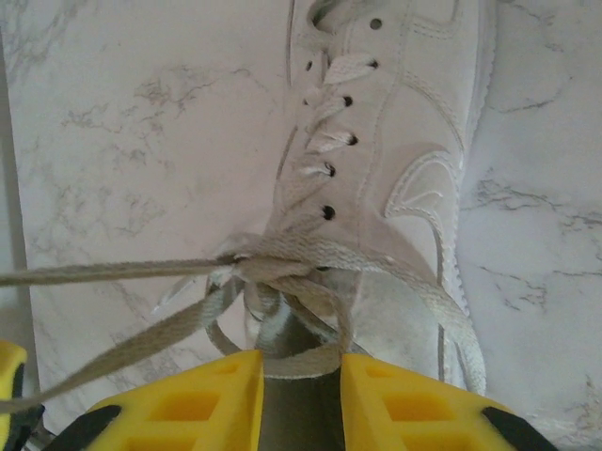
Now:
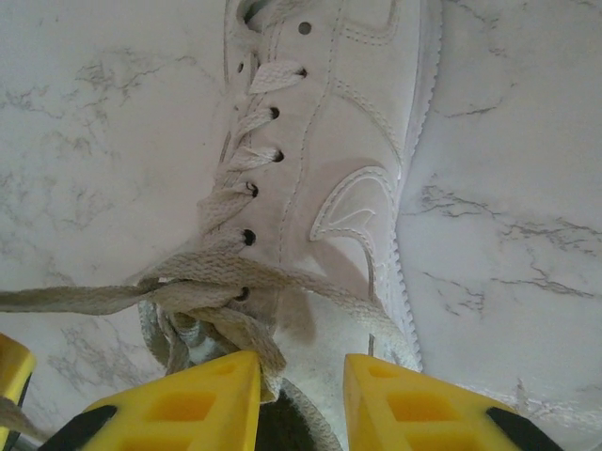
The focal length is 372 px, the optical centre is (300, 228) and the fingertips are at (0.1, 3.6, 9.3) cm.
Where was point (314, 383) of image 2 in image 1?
[392, 356]
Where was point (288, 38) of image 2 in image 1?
[360, 34]
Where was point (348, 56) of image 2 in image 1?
[416, 49]
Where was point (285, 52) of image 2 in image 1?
[358, 45]
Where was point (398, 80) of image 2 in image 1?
[461, 72]
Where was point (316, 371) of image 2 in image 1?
[393, 343]
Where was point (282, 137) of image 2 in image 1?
[356, 123]
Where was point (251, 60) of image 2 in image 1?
[321, 57]
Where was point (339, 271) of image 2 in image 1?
[411, 248]
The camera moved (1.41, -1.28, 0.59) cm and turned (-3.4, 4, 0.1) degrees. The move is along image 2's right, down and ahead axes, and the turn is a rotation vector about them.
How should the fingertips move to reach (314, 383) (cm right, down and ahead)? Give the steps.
Match in image 1: (392, 356)
Lens distortion: small
With the camera's turn undone = (392, 356) rotated by (3.4, -4, -0.1) degrees = (364, 330)
Shift in y = 330 - 383 = -53 px
Pixels from centre = 330 - 228 = 102 px
Depth = (focal length × move down - pixels from centre × move ahead) / shift = (372 × (-1.28) - 102 × 0.59) / (-53) = (-476.16 - 60.18) / (-53) = -536.34 / (-53) = 10.1 cm
Right of the camera = (x - centre x) × depth / focal length = (314 - 300) × 10.1 / 372 = 0.4 cm
Down from the camera = (y - centre y) × depth / focal length = (383 - 228) × 10.1 / 372 = 4.2 cm
From the fingertips = (right, down, depth) - fingertips = (0.4, 4.2, 10.1) - (0.1, 3.6, 9.3) = (0.3, 0.6, 0.8) cm
Between the fingers? yes
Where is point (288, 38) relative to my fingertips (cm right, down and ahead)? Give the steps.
Match in image 1: (360, 34)
Lens distortion: small
With the camera's turn undone = (360, 34) rotated by (3.4, -4, -0.1) degrees = (335, 7)
Shift in x = 335 - 288 = 47 px
Pixels from centre = 335 - 300 = 35 px
Depth = (focal length × move right - pixels from centre × move ahead) / shift = (372 × 1.41 - 35 × 0.59) / 47 = (524.52 - 20.65) / 47 = 503.87 / 47 = 10.7 cm
Right of the camera = (x - centre x) × depth / focal length = (288 - 300) × 10.7 / 372 = -0.3 cm
Down from the camera = (y - centre y) × depth / focal length = (38 - 228) × 10.7 / 372 = -5.5 cm
From the fingertips = (right, down, depth) - fingertips = (-0.3, -5.5, 10.7) - (0.1, 3.6, 9.3) = (-0.4, -9.1, 1.4) cm
Between the fingers? no
